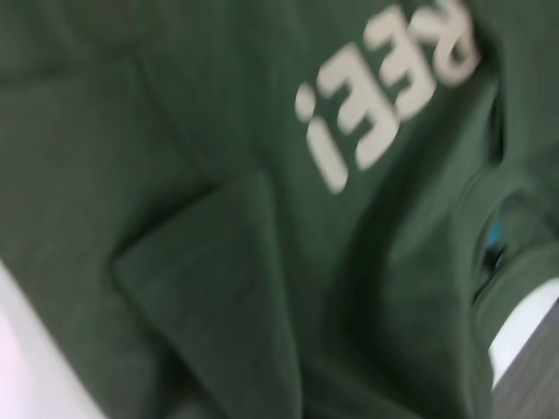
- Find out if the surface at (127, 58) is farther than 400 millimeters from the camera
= No
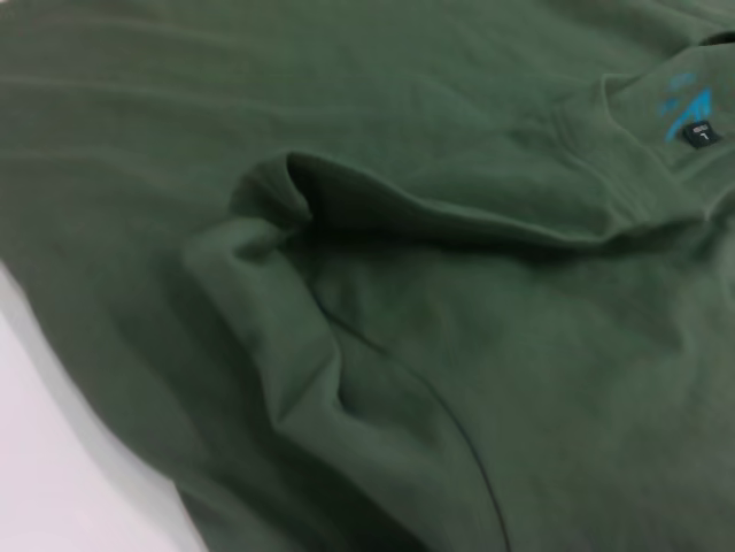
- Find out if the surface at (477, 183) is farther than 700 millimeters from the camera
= No
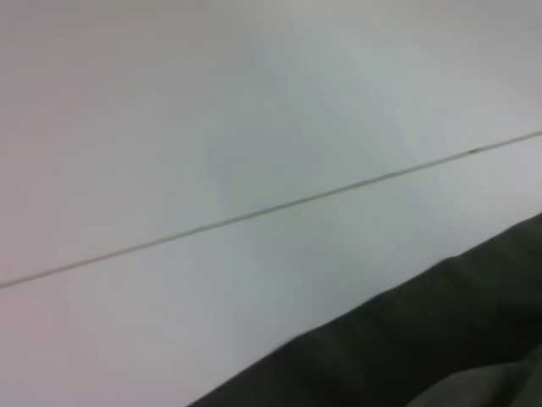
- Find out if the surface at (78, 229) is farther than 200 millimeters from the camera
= Yes
